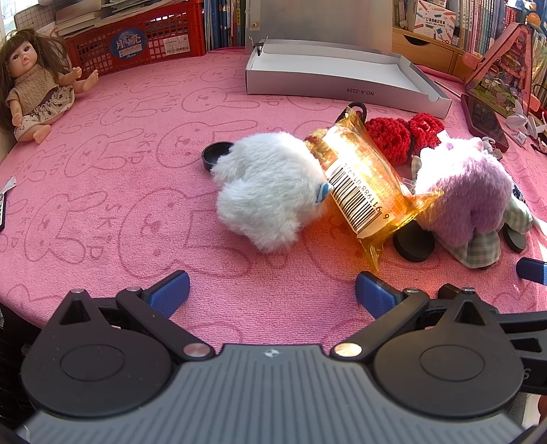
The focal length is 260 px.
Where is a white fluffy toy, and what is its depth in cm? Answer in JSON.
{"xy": [274, 184], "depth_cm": 15.2}
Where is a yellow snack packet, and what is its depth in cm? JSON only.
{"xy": [375, 202], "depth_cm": 14.1}
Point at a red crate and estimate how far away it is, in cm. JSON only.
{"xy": [109, 48], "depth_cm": 43.2}
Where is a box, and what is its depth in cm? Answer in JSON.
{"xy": [287, 65], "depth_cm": 39.7}
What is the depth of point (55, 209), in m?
0.19
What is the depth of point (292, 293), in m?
0.15
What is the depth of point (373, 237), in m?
0.14
